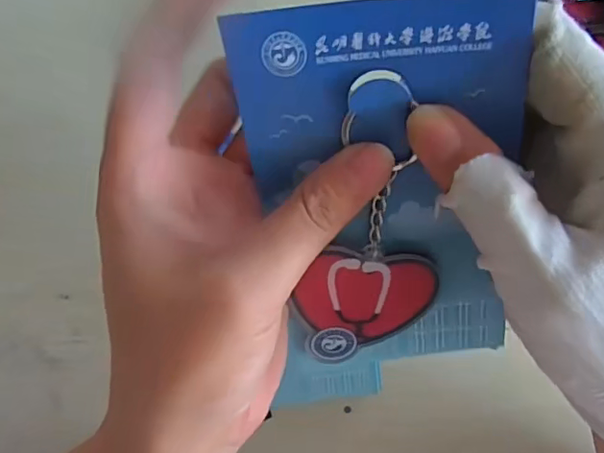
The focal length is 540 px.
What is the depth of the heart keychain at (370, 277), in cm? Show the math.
Edge pixels: (400, 74), (321, 362)
Actual span ≈ 9.7 cm
Span in pixels = √((400 − 321)² + (362 − 74)²) = 299 px
Distance = focal length × actual span ÷ span in pixels = 540 × 9.7 ÷ 299 = 17.5 cm
